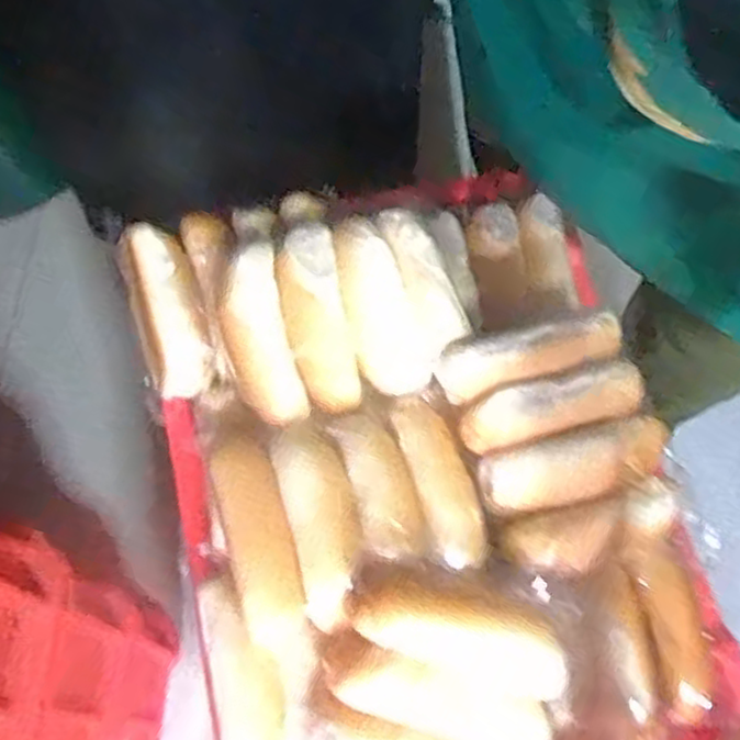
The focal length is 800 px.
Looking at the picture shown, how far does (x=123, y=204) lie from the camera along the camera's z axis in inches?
32.64

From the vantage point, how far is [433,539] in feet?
1.684

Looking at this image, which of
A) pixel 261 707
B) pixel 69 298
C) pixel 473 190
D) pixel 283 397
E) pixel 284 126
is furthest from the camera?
pixel 69 298

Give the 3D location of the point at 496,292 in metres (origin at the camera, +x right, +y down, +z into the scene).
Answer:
(0.102, -0.062, 0.643)

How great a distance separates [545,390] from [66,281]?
0.756 m

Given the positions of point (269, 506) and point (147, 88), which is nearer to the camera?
point (269, 506)

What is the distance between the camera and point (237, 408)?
0.570 metres

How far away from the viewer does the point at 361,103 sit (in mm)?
781

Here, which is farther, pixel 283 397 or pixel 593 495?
pixel 283 397

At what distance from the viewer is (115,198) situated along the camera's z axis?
82.4 centimetres

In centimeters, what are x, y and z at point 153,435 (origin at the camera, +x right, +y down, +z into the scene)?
(-28.0, 8.6, 107.0)

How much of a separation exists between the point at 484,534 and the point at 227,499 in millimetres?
170

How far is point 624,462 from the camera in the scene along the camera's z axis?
0.533 meters

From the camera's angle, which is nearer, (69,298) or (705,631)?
(705,631)

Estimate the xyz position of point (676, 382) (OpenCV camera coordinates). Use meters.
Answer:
(0.294, 0.012, 0.750)

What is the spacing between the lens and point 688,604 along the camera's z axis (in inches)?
21.61

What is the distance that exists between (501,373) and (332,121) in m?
0.361

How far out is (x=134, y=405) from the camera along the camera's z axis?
1.066m

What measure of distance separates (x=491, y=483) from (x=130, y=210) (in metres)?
0.489

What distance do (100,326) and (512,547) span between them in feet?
2.423

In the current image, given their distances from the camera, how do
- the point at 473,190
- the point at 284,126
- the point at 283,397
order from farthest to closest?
the point at 284,126
the point at 473,190
the point at 283,397

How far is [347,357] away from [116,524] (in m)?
0.568

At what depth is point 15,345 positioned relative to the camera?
1056 millimetres
